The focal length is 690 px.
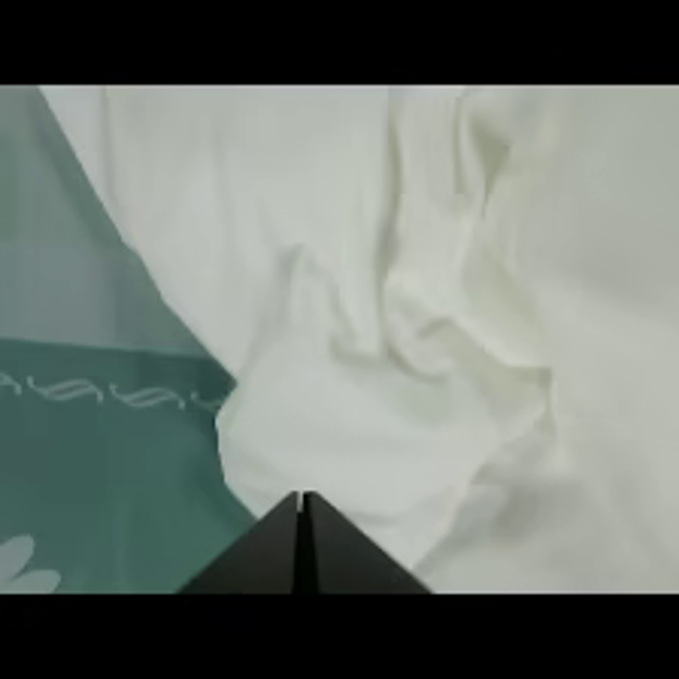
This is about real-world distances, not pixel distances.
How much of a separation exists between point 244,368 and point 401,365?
0.227ft

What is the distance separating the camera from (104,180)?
284 millimetres

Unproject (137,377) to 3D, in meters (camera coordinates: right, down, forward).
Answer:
(-0.069, 0.000, 0.306)

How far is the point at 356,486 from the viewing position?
0.315 metres

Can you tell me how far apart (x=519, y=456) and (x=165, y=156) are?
0.204 metres

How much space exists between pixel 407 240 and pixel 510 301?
0.181 feet

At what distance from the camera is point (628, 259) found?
11.83 inches

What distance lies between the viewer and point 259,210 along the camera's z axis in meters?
0.288

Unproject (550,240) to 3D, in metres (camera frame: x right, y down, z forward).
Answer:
(0.110, -0.059, 0.298)

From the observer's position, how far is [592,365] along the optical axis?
12.31 inches

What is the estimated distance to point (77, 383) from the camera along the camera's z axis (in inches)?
12.07

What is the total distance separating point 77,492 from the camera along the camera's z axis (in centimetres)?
32.1

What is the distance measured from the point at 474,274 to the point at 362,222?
54 millimetres

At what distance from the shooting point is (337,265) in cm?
29.2

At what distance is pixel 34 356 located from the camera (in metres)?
0.303

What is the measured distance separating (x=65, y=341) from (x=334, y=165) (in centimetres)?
13.7

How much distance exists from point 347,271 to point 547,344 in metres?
0.097

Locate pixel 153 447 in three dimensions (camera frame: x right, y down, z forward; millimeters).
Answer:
(-64, 32, 316)
